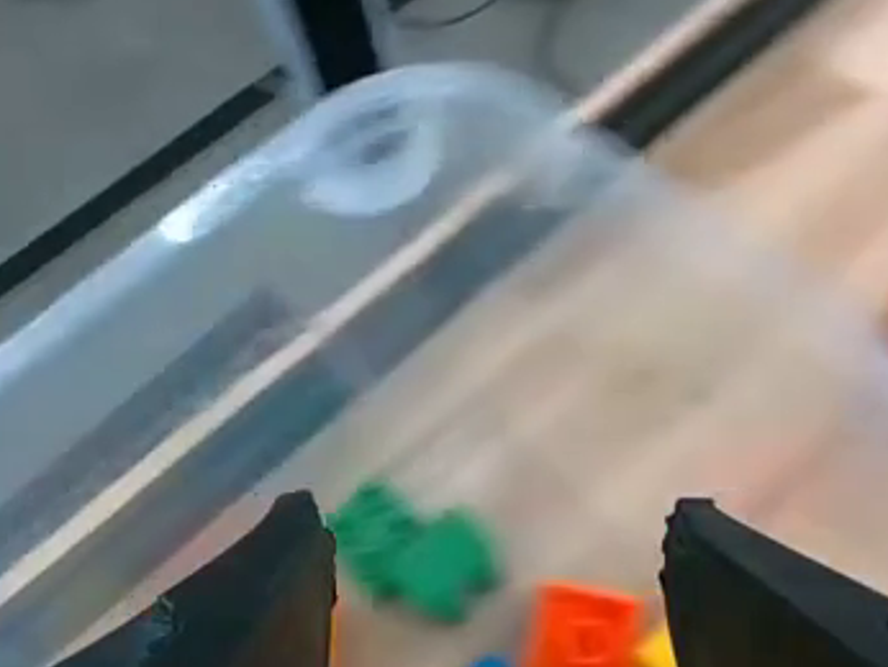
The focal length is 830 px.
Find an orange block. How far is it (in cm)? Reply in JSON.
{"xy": [586, 619], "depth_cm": 25.7}
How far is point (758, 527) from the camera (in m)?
0.286
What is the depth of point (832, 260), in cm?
32.5
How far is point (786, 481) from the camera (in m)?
0.291
